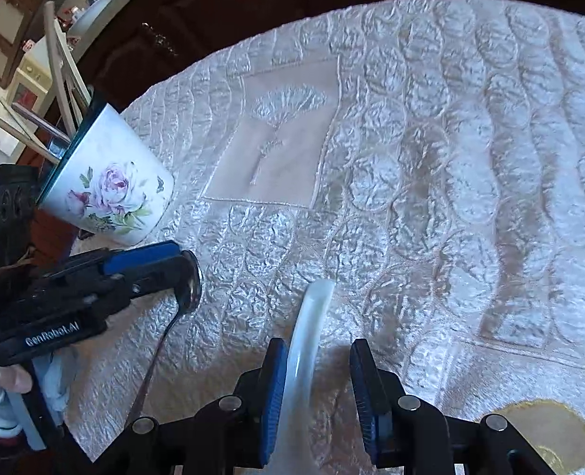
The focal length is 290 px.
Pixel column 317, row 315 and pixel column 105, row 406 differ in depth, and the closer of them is pixel column 317, row 315.
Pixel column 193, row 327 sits 18 centimetres from the camera.
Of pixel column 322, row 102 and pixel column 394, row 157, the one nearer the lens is pixel column 394, row 157.
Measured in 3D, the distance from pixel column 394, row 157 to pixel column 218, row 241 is 13 centimetres.
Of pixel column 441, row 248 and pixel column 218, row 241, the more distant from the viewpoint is pixel column 218, row 241.
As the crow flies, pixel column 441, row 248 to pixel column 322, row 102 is 15 centimetres.
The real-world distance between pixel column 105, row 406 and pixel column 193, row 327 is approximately 14 centimetres.
